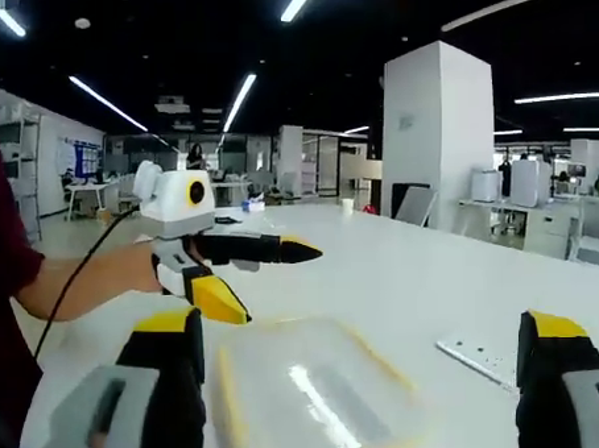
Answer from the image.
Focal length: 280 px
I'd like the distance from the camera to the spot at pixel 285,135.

Close to 21.7ft.

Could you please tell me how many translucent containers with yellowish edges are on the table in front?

Just one

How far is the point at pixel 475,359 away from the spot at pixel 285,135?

Best guess: 22.3ft.

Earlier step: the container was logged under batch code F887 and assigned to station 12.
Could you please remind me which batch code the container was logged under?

F887

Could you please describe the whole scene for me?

The view looks across a large white table in an open office with a dark ceiling and long strip lights. A translucent container with yellowish edges sits in front, between black and yellow gripper fingers, and a person's arm with another gripper device reaches in from the left. Desks, a white pillar and a few people can be seen in the background.

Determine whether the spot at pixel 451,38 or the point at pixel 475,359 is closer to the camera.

The point at pixel 475,359, it seems.

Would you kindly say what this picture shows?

It shows gripper fingers near a translucent, yellow-edged container on a white table in an office, with another gripper device on the left.

